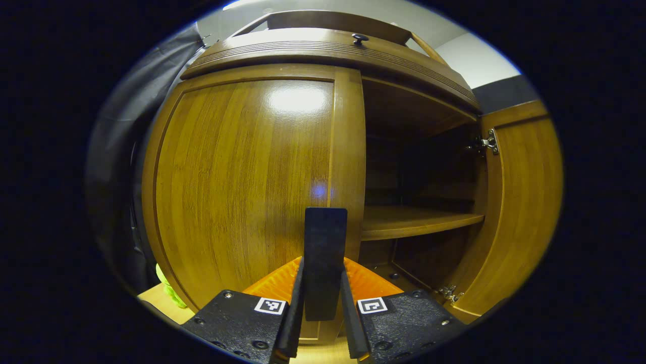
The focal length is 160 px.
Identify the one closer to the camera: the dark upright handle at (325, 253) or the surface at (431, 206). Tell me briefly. That's the dark upright handle at (325, 253).
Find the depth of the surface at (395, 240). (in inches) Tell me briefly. 20.7 inches from the camera.
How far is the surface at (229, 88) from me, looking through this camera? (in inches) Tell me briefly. Estimated at 5.0 inches.
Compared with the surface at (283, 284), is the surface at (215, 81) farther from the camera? yep
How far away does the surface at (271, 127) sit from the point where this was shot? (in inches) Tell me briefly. 5.2 inches, roughly.
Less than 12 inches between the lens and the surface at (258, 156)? yep
